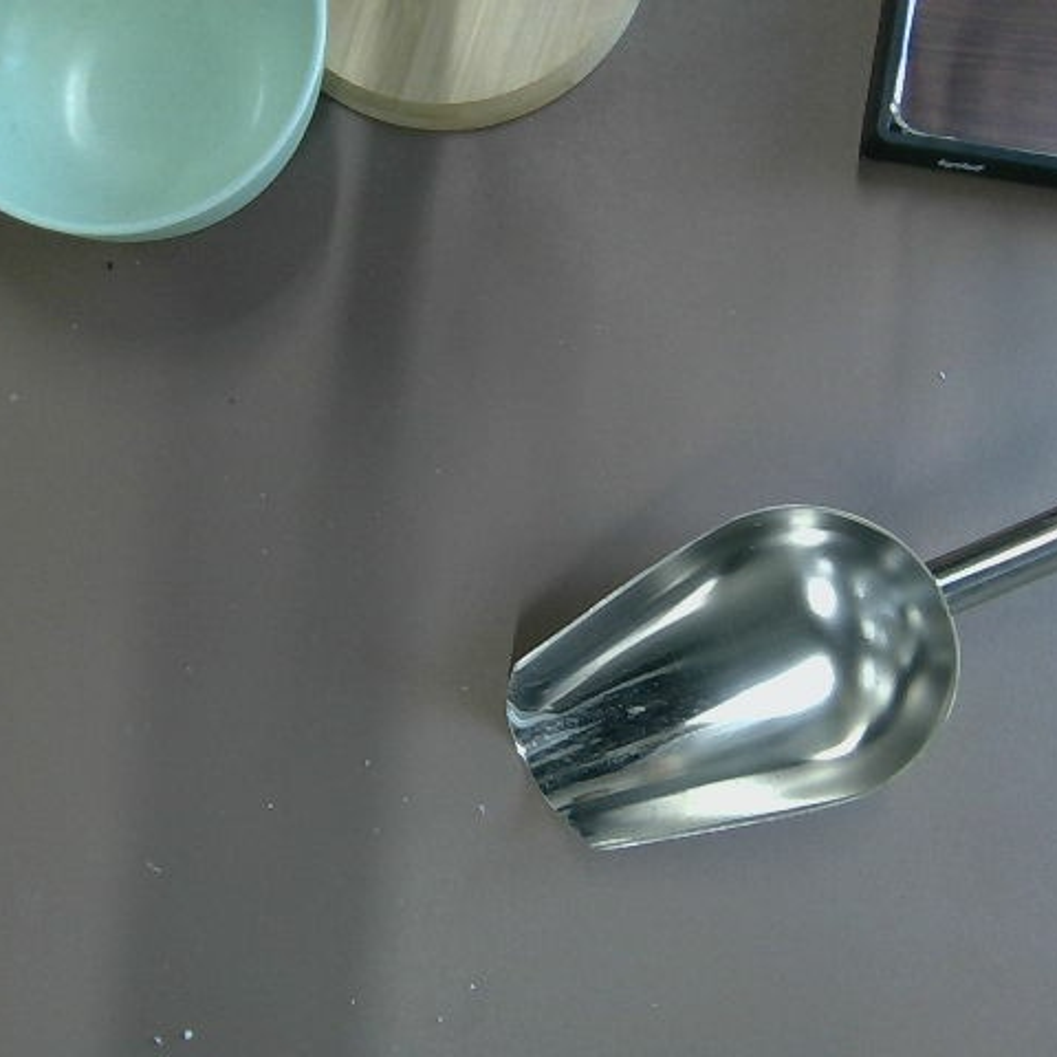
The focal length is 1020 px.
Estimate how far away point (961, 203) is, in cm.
36.5
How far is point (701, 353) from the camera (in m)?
0.36
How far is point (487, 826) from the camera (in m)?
0.36
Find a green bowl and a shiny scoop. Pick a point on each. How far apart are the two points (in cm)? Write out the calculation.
Green bowl: pixel (113, 100), depth ≈ 36.0 cm
Shiny scoop: pixel (738, 672), depth ≈ 34.1 cm
Offset across the image ≈ 29.5 cm
Depth offset = 36.0 - 34.1 = 1.9 cm
Distance = sqrt(offset across the image^2 + depth offset^2) = sqrt(29.5^2 + 1.9^2) = 29.6 cm
